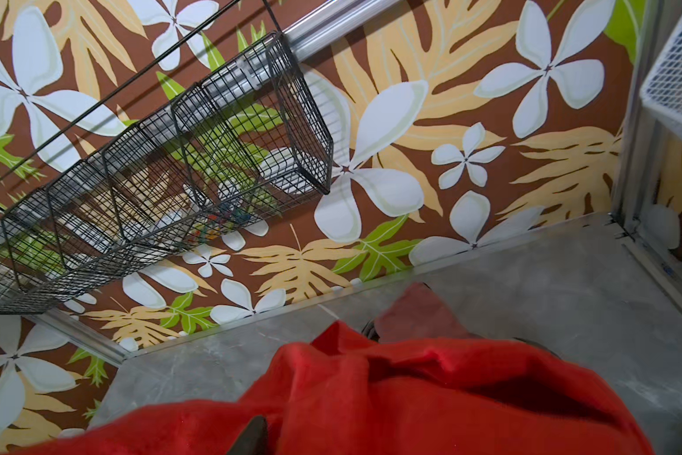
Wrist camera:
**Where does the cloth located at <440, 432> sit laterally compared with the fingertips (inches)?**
1.2 inches right.

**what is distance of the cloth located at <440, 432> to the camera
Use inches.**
3.3 inches.

